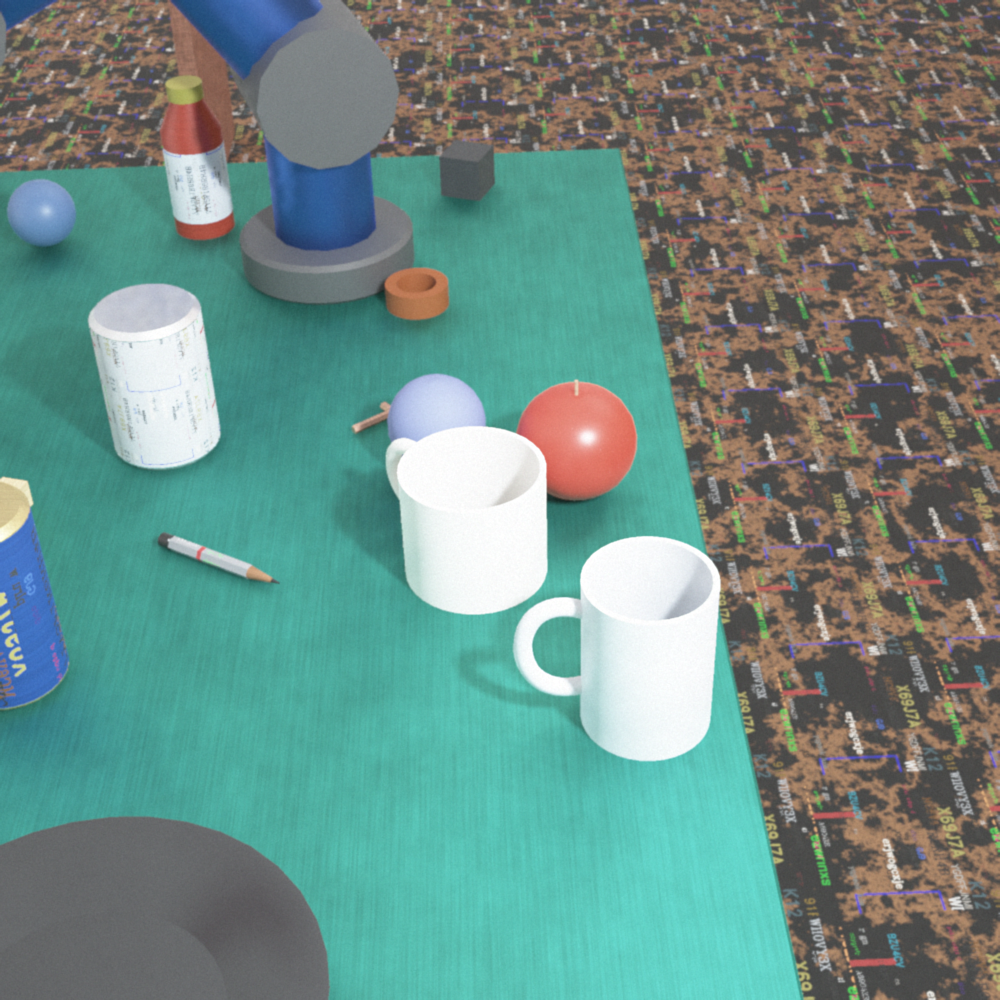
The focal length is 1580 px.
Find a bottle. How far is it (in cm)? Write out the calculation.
Position in the image: (195, 162)
Opposite edges: (183, 76), (206, 238)
Apparent size = √((206 - 183)² + (238 - 76)²) = 164 px
Real size ≈ 13.7 cm
Distance = focal length × real size / apparent size = 1580 × 13.7 / 164 = 132.0 cm
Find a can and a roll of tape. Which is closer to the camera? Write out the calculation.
Can: pixel (155, 375), depth ≈ 104.5 cm
Roll of tape: pixel (417, 293), depth ≈ 124.6 cm
Compare the depths: 104.5 < 124.6
Closer to the camera: can
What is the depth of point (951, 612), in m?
2.248
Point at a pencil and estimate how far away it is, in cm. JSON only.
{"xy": [212, 558], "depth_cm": 100.1}
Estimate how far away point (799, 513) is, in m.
2.444
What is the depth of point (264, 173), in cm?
147.7
